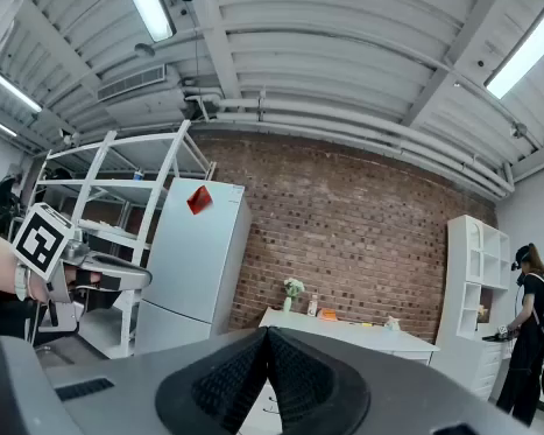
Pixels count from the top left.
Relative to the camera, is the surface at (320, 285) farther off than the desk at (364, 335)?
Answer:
Yes
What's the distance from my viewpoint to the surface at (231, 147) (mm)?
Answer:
1934 millimeters
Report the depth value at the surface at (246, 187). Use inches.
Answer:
69.6 inches
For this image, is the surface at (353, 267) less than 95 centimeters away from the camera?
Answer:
No
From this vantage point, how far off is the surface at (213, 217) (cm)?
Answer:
102.6 centimeters
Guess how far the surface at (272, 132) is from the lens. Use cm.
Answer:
195.9 centimeters
